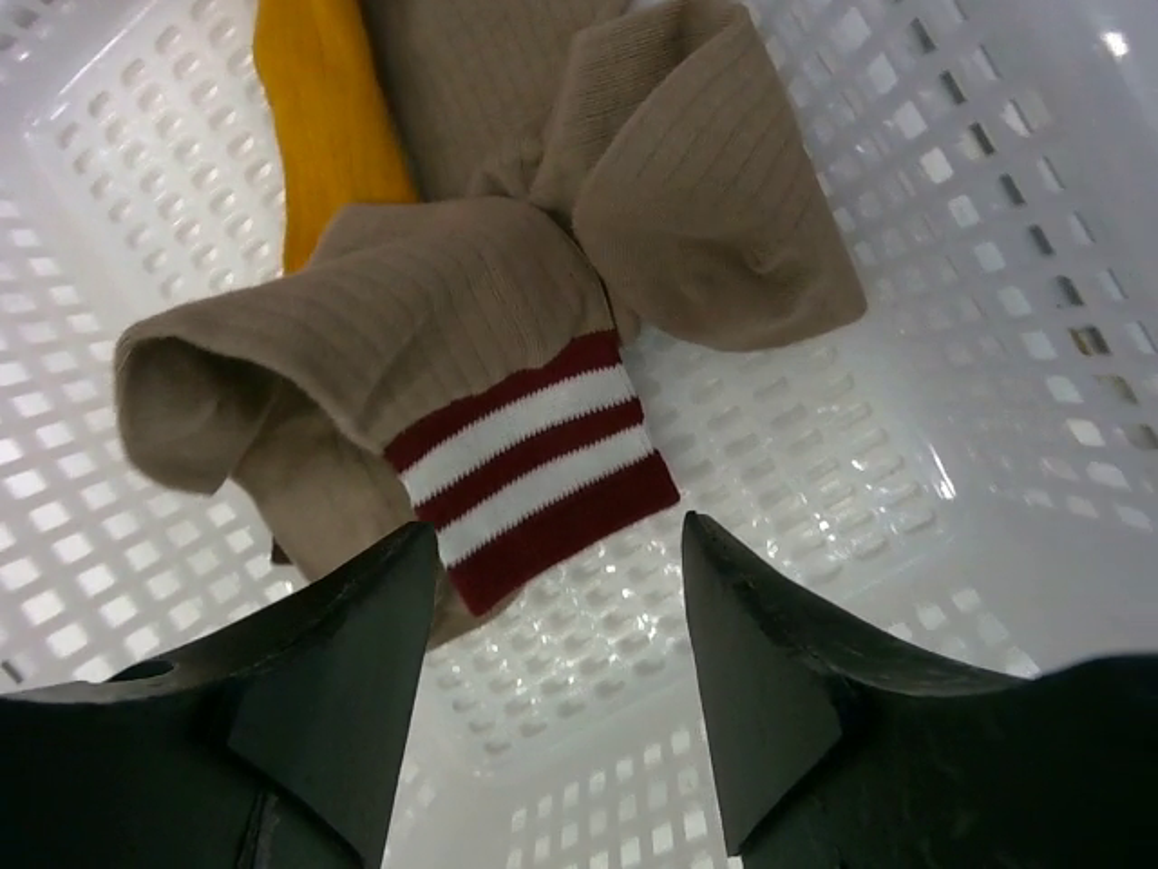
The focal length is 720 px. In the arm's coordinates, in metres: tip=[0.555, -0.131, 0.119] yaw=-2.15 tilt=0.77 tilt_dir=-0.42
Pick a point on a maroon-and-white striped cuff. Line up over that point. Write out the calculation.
Maroon-and-white striped cuff: at (529, 469)
Where the gripper would land: (595, 483)
Offset right in the image ≈ -0.016 m
Offset up in the image ≈ 0.005 m
Image right, in the arm's axes = (cos(yaw), sin(yaw)) = (cos(-2.15), sin(-2.15)) = (-0.547, -0.837)
Image up, in the arm's axes = (-sin(yaw), cos(yaw)) = (0.837, -0.547)
Move = offset right × image right + offset up × image up = -0.016 × (-0.547, -0.837) + 0.005 × (0.837, -0.547) = (0.013, 0.011) m
New position = tip + move = (0.555, -0.131) + (0.013, 0.011) = (0.568, -0.120) m
Length of the move = √(0.013² + 0.011²) = 0.017 m
Lined up before moving (within 0.02 m)? 0.017 < 0.02, so yes
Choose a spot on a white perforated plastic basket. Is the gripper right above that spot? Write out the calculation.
White perforated plastic basket: at (943, 462)
Where the gripper would land: (595, 483)
Offset right in the image ≈ 0.100 m
Offset up in the image ≈ 0.004 m
Image right, in the arm's axes = (cos(yaw), sin(yaw)) = (cos(-2.15), sin(-2.15)) = (-0.547, -0.837)
Image up, in the arm's axes = (-sin(yaw), cos(yaw)) = (0.837, -0.547)
Move = offset right × image right + offset up × image up = 0.100 × (-0.547, -0.837) + 0.004 × (0.837, -0.547) = (-0.051, -0.086) m
New position = tip + move = (0.555, -0.131) + (-0.051, -0.086) = (0.504, -0.217) m
Length of the move = √((-0.051)² + (-0.086)²) = 0.100 m
Lined up (within 0.02 m)? 0.100 ≥ 0.02, so no
